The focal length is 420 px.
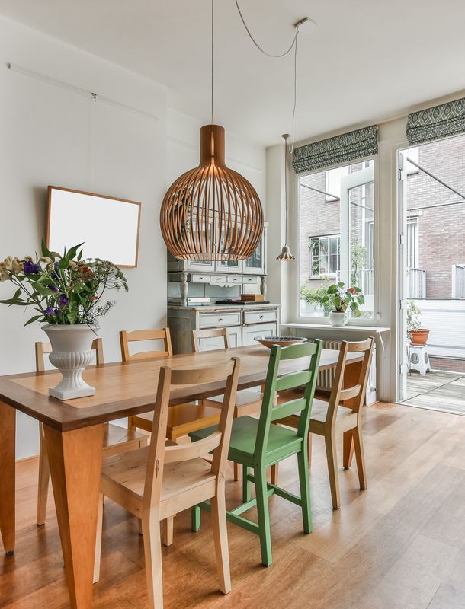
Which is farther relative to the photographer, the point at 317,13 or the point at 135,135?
the point at 135,135

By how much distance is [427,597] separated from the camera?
1.54 metres

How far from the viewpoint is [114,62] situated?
3.42 meters

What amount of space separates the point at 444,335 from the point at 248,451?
5908 millimetres

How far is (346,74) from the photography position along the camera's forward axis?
358 centimetres

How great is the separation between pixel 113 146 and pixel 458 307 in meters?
5.72

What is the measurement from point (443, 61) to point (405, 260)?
6.13 ft

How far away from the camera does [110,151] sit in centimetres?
344

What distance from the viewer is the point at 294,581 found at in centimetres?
164

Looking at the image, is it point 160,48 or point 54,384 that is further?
point 160,48

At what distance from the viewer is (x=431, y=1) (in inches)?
106

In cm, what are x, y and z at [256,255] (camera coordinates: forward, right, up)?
(484, 28, 57)

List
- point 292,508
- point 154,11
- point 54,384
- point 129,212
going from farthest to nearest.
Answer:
1. point 129,212
2. point 154,11
3. point 292,508
4. point 54,384

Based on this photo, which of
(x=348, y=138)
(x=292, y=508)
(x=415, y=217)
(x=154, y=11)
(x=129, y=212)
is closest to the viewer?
(x=292, y=508)

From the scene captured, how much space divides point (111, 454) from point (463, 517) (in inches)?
71.0

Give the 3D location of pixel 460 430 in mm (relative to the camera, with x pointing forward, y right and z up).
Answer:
(3484, 1915, -1058)

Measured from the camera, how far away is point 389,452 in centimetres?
299

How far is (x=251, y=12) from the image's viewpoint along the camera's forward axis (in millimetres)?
2791

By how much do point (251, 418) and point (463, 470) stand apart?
1.53 meters

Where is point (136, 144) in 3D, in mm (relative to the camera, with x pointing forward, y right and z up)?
(3625, -835, 1401)

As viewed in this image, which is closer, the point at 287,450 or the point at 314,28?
the point at 287,450

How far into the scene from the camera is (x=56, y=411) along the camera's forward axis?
1.45m

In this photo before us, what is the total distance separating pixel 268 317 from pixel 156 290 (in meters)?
1.42
